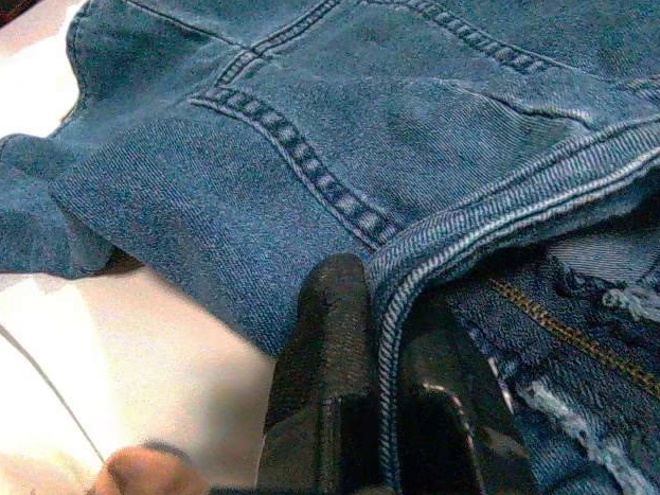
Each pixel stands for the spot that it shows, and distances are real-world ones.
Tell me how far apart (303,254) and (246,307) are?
0.019m

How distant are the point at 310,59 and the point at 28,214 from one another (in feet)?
0.454

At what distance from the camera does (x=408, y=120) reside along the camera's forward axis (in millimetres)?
118

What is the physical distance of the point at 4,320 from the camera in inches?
6.75

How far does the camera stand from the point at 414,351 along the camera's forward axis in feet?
0.209

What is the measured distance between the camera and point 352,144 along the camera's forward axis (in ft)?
0.394

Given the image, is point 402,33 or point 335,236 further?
point 402,33

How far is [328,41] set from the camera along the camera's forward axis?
0.179 metres

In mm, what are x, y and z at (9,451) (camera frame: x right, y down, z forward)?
(-95, 60, 128)

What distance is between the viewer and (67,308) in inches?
6.50

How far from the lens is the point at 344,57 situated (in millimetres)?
167

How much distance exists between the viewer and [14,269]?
183 mm

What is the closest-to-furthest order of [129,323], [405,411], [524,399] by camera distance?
1. [405,411]
2. [524,399]
3. [129,323]

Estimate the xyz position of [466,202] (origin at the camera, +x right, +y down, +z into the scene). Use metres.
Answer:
(0.027, -0.009, 0.084)

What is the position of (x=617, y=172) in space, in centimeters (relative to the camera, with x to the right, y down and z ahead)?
(5.2, -1.4, 7.7)

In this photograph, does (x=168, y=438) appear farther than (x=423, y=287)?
Yes

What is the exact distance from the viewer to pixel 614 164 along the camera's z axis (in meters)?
0.078

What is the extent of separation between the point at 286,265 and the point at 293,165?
1.19 inches

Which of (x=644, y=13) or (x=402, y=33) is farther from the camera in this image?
(x=402, y=33)

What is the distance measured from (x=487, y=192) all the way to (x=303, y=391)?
0.172 feet

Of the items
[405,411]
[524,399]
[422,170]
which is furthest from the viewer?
[422,170]

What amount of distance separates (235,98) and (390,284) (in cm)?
8.7

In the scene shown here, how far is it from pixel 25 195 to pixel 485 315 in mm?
203
